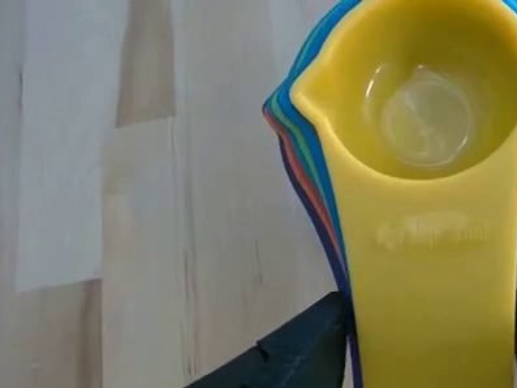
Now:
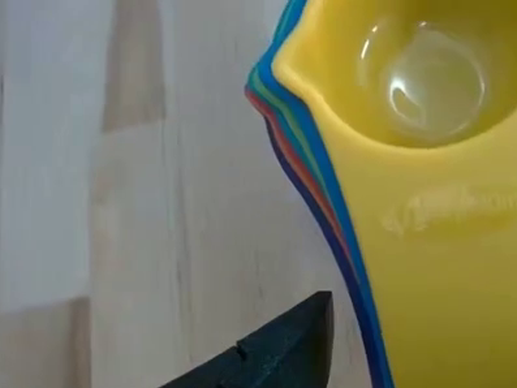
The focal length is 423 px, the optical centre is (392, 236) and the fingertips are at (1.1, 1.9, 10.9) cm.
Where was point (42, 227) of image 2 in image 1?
[57, 214]
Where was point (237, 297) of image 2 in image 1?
[238, 283]
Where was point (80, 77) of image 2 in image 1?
[94, 74]
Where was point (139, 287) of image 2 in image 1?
[149, 271]
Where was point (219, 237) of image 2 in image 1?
[223, 229]
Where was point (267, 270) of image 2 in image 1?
[266, 260]
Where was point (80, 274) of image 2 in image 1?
[92, 258]
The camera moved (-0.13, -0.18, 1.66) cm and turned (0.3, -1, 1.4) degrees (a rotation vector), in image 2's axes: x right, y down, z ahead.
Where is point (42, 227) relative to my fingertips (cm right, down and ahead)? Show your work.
In image 1: (57, 214)
Lens distortion: small
With the camera's turn undone = (57, 214) rotated by (-0.3, 1, -1.4) degrees = (69, 224)
Shift in x = 69 - 42 = 27 px
Pixels from centre = 69 - 392 = -323 px
Depth = (focal length * move right - pixels from centre * move ahead) / shift = (423 * (-0.13) - (-323) * 1.66) / 27 = (-54.99 - (-536.18)) / 27 = 481.19 / 27 = 17.8 cm
Right of the camera: about -15.0 cm
Down from the camera: about -0.4 cm
Offset = (right, down, depth) - fingertips = (-15.0, -0.4, 17.8) - (1.1, 1.9, 10.9) = (-16.1, -2.3, 6.9) cm
Would closing now pinch that exact spot? no
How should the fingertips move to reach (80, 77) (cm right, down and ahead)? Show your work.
In image 1: (94, 74)
Lens distortion: small
With the camera's turn undone = (94, 74) rotated by (-0.3, 1, -1.4) degrees = (102, 86)
Shift in x = 102 - 80 = 22 px
Pixels from centre = 102 - 392 = -290 px
Depth = (focal length * move right - pixels from centre * move ahead) / shift = (423 * (-0.13) - (-290) * 1.66) / 22 = (-54.99 - (-481.4)) / 22 = 426.41 / 22 = 19.4 cm
Right of the camera: about -14.5 cm
Down from the camera: about -7.4 cm
Offset = (right, down, depth) - fingertips = (-14.5, -7.4, 19.4) - (1.1, 1.9, 10.9) = (-15.6, -9.3, 8.5) cm
Would closing now pinch that exact spot? no
